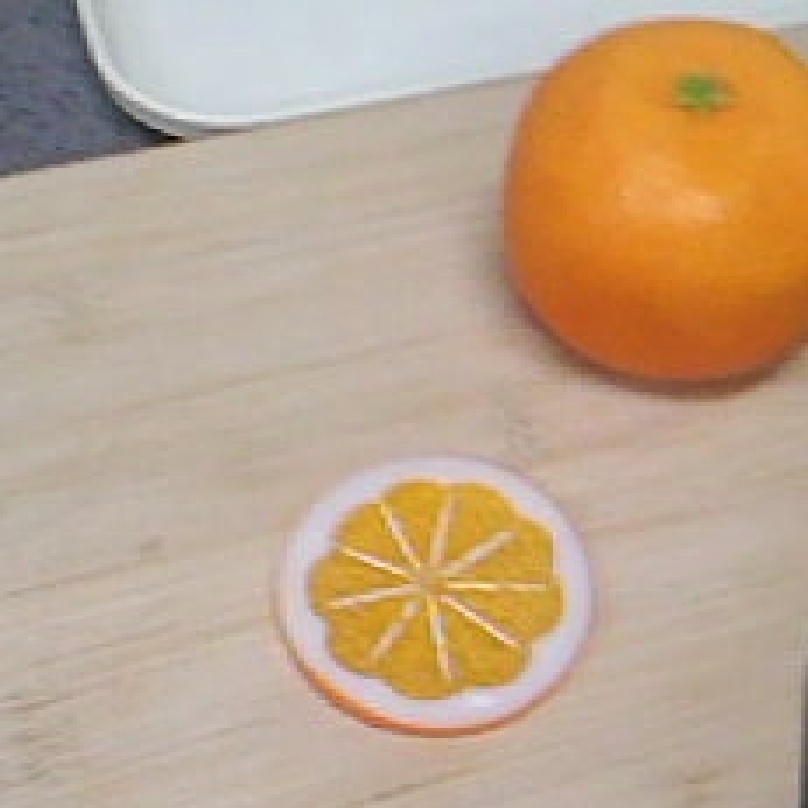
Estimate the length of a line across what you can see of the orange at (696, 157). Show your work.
True size: about 7.1 cm
Edges: (696, 19), (696, 379)
Apparent size = 379 - 19 = 360 px
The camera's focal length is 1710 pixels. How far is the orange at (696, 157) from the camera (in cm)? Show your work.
Distance from the camera = focal length * true size / apparent size = 1710 * 7.1 / 360 = 33.7 cm
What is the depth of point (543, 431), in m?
0.340
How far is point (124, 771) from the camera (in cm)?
29.0
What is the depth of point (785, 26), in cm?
42.0
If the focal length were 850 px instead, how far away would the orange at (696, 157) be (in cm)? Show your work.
Distance from the camera = focal length * true size / apparent size = 850 * 7.1 / 360 = 16.8 cm
